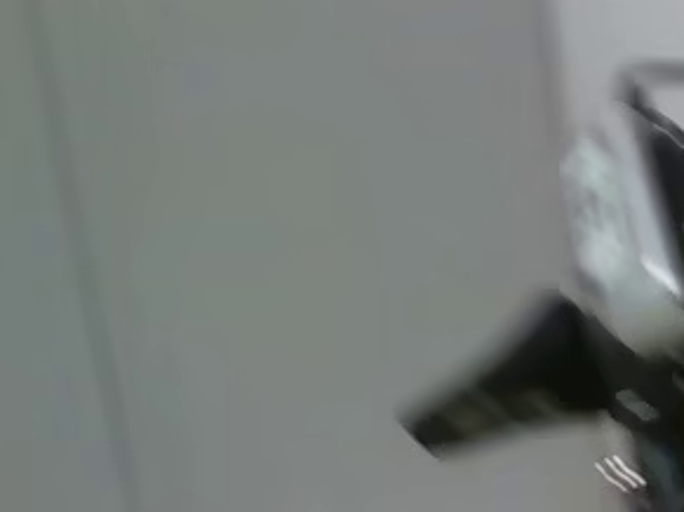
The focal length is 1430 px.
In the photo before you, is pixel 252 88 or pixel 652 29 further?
pixel 652 29

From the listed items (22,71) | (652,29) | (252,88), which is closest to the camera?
(22,71)

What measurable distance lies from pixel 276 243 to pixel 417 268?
0.360ft

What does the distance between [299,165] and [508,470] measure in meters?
0.259

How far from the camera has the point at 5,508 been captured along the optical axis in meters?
0.607

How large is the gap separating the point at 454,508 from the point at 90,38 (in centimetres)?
36.7

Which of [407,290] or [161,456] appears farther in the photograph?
[407,290]

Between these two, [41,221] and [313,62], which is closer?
[41,221]

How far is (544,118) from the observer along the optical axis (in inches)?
34.18

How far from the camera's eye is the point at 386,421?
0.788 m

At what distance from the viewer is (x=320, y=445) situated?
0.751 metres

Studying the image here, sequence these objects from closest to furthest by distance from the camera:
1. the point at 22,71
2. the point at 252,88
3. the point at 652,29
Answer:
the point at 22,71 < the point at 252,88 < the point at 652,29

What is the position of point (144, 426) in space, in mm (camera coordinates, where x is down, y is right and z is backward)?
(80, -92, -662)

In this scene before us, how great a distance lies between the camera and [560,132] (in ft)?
2.878

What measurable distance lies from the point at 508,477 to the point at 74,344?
1.117 ft

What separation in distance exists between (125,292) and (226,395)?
8.5 centimetres

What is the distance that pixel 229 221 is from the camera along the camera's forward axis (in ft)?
2.267

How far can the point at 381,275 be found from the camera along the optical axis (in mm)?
774

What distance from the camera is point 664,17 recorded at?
0.808 m

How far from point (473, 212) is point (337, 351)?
130mm

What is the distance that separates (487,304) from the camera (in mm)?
844

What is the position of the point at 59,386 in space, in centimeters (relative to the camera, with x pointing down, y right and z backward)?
(5.8, -12.4, -62.4)

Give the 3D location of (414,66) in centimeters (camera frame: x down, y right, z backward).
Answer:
(-10.2, 3.9, -78.0)
